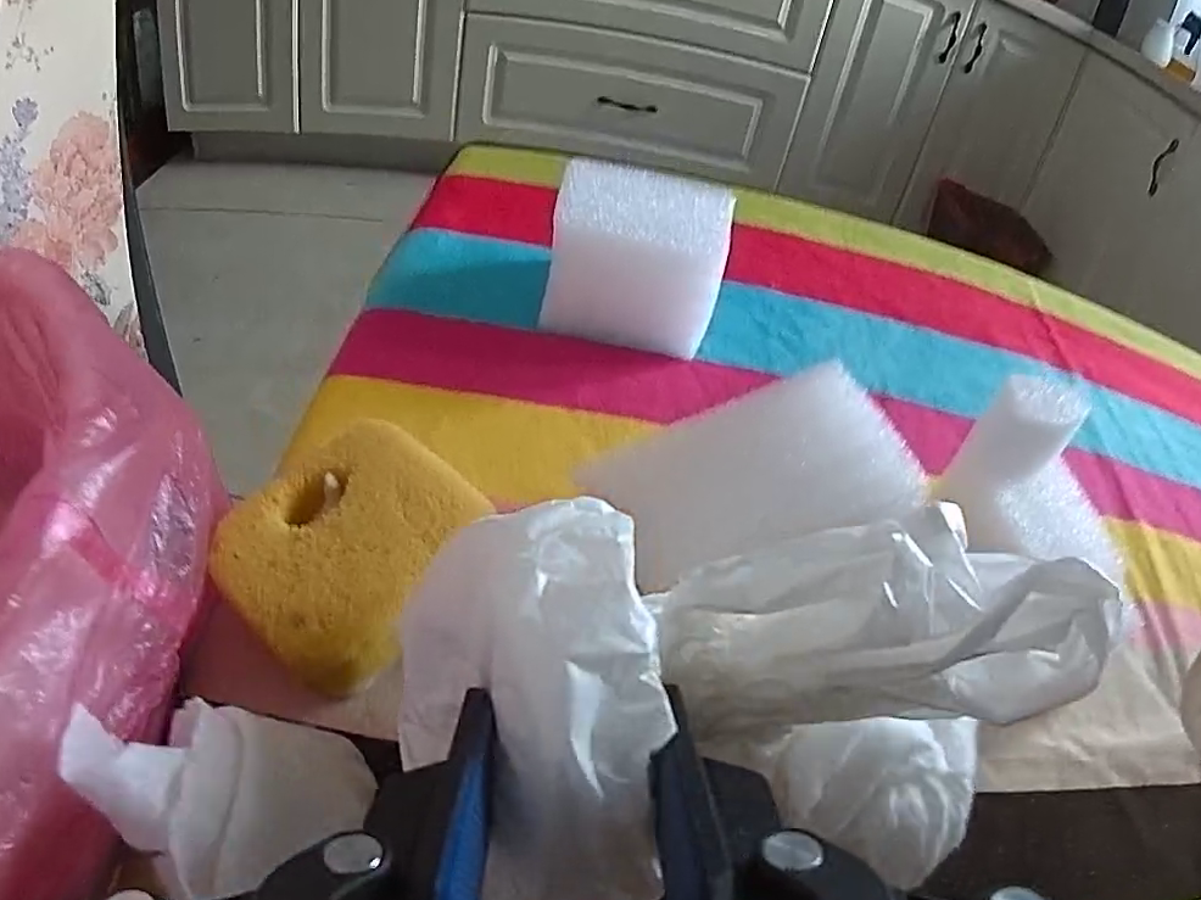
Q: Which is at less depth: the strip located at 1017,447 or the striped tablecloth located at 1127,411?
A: The strip.
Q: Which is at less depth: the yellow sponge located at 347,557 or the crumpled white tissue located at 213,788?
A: The crumpled white tissue.
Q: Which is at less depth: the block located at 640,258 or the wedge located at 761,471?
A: The wedge.
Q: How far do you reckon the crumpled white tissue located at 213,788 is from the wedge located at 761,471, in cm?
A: 15.2 cm.
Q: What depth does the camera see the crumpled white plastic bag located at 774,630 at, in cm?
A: 12.4 cm.
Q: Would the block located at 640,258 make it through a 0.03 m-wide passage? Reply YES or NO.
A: NO.
